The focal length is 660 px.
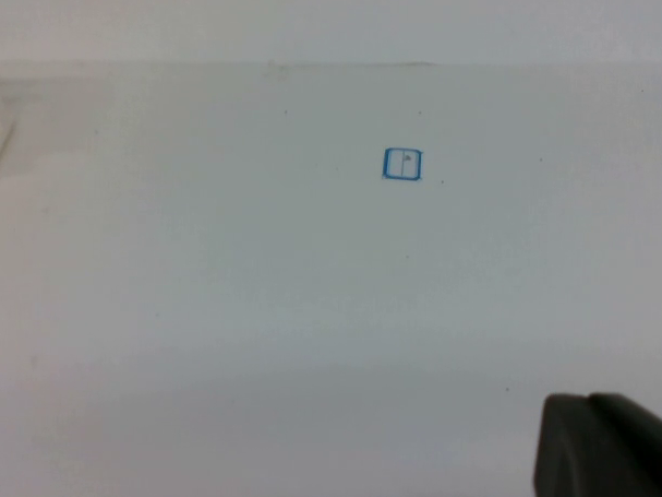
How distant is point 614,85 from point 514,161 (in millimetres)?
114

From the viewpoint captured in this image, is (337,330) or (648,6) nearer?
(337,330)

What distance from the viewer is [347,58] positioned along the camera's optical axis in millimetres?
430

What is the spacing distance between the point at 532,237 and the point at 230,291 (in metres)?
0.145

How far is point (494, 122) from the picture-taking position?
38.8 centimetres

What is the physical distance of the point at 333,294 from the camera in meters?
0.286

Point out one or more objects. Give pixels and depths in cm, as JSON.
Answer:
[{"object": "small blue square", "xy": [402, 164], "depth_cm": 35.5}]

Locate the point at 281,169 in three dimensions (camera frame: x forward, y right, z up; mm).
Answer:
(349, -26, 42)

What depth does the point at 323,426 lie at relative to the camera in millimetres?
239

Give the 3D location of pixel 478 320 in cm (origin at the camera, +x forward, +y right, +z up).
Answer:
(27.8, 6.2, -3.0)

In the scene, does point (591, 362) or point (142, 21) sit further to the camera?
point (142, 21)

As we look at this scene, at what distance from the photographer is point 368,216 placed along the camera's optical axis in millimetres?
324

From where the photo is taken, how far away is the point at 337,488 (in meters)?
0.222

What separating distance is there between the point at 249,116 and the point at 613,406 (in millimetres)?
310

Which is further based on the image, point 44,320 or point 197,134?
point 197,134

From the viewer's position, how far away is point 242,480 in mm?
223

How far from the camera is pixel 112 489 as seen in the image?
218 mm

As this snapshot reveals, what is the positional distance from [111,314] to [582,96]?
12.11 inches
